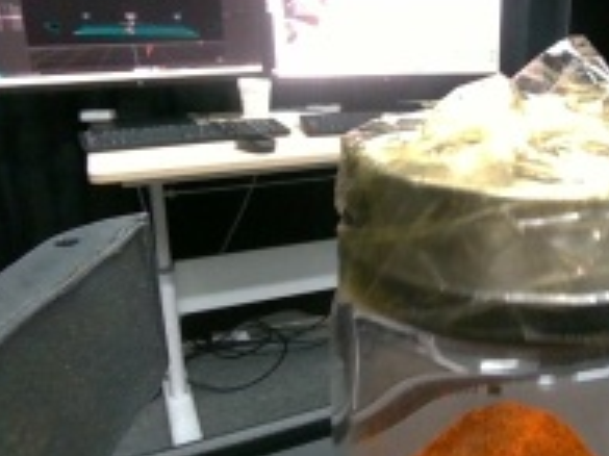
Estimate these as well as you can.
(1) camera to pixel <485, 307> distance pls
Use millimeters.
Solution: ~73 millimeters
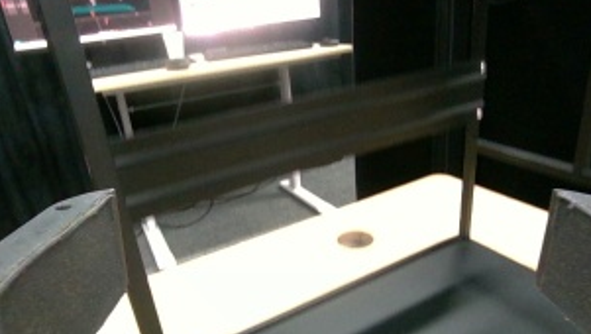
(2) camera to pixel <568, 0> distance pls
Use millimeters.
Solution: ~1157 millimeters
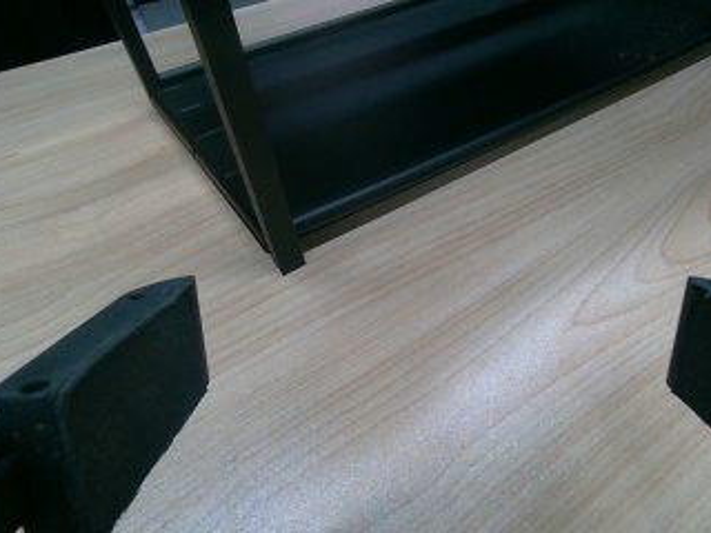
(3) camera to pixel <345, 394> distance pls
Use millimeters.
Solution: ~124 millimeters
